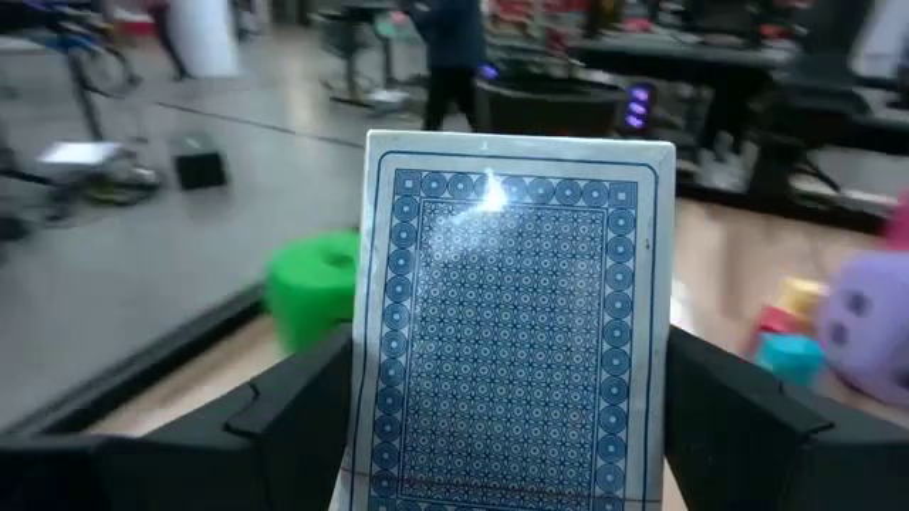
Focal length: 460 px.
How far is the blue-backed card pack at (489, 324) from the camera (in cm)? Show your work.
Real size ≈ 6.1 cm
Edges: (355, 319), (666, 332)
Size in pixels = √((666 - 355)² + (332 - 319)²) = 311 px
Depth = focal length · real size / size in pixels = 460 · 6.1 / 311 = 9.0 cm
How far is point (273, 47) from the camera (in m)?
5.325
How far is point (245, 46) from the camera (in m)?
5.216
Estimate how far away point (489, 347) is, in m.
0.090
